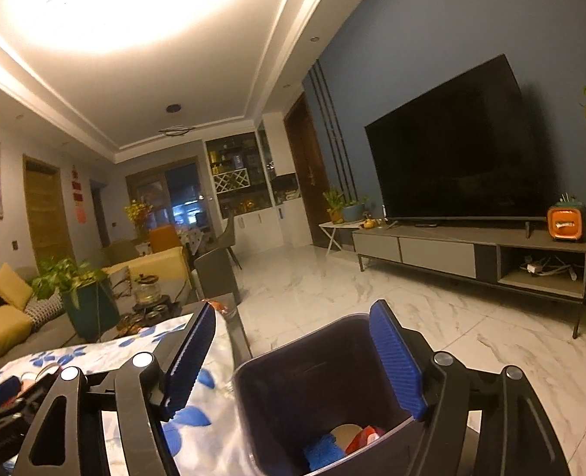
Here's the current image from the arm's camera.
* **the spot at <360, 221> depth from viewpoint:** 257 centimetres.
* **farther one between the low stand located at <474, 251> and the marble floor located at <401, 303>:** The marble floor.
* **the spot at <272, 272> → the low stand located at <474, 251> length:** 243 centimetres.
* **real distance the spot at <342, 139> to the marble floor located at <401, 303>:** 196 centimetres.
